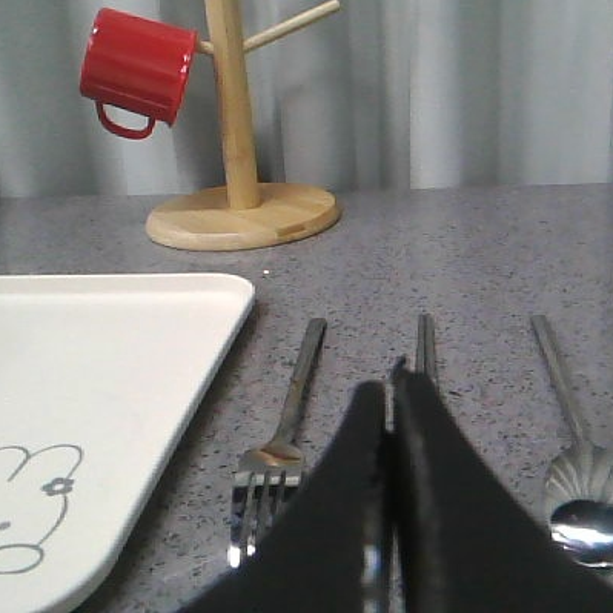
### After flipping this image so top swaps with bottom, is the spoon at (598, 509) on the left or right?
right

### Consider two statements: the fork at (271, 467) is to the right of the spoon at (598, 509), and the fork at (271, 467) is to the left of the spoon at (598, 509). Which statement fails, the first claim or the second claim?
the first claim

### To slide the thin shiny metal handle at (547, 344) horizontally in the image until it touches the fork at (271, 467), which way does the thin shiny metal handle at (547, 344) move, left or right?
left

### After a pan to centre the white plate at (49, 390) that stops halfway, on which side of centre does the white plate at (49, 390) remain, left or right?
left

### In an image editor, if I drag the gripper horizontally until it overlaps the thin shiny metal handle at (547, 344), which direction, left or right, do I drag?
right

